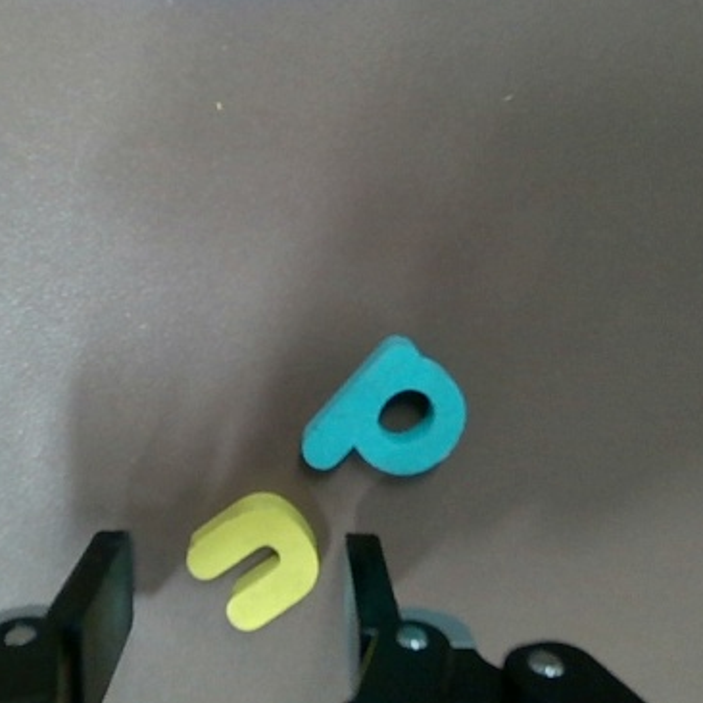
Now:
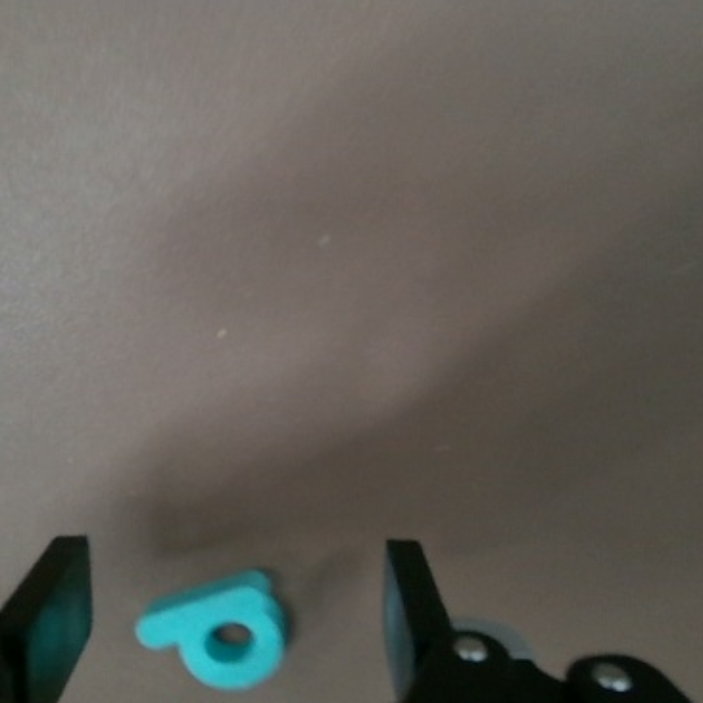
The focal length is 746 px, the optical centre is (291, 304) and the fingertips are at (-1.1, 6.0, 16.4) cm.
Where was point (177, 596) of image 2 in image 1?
[332, 398]
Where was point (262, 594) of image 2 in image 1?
[413, 350]
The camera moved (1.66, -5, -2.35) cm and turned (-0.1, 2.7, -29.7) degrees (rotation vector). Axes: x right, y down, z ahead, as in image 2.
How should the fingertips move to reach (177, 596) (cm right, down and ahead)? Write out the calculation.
In image 1: (332, 398)
Lens distortion: small
Without the rotation = (332, 398) rotated by (0.1, -2.7, 29.7) degrees = (247, 396)
Disparity in y = 396 - 596 = -200 px
Pixels from centre = 396 - 304 = 92 px
Depth = (focal length * move down - pixels from centre * move ahead) / disparity = (746 * (-5) - 92 * (-2.35)) / (-200) = (-3730 - (-216.2)) / (-200) = -3513.8 / (-200) = 17.6 cm
Right of the camera = (x - centre x) * depth / focal length = (177 - 291) * 17.6 / 746 = -2.7 cm
Down from the camera = (y - centre y) * depth / focal length = (596 - 304) * 17.6 / 746 = 6.9 cm
Offset = (right, down, depth) - fingertips = (-2.7, 6.9, 17.6) - (-1.1, 6.0, 16.4) = (-1.6, 0.9, 1.2) cm
Would closing now pinch that exact spot? maybe
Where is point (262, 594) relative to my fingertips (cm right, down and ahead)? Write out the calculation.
In image 1: (413, 350)
Lens distortion: small
Without the rotation = (413, 350) rotated by (0.1, -2.7, 29.7) degrees = (341, 394)
Disparity in y = 394 - 594 = -200 px
Pixels from centre = 394 - 304 = 90 px
Depth = (focal length * move down - pixels from centre * move ahead) / disparity = (746 * (-5) - 90 * (-2.35)) / (-200) = (-3730 - (-211.5)) / (-200) = -3518.5 / (-200) = 17.6 cm
Right of the camera = (x - centre x) * depth / focal length = (262 - 291) * 17.6 / 746 = -0.7 cm
Down from the camera = (y - centre y) * depth / focal length = (594 - 304) * 17.6 / 746 = 6.8 cm
Offset = (right, down, depth) - fingertips = (-0.7, 6.8, 17.6) - (-1.1, 6.0, 16.4) = (0.4, 0.8, 1.2) cm
Would closing now pinch that exact spot? maybe
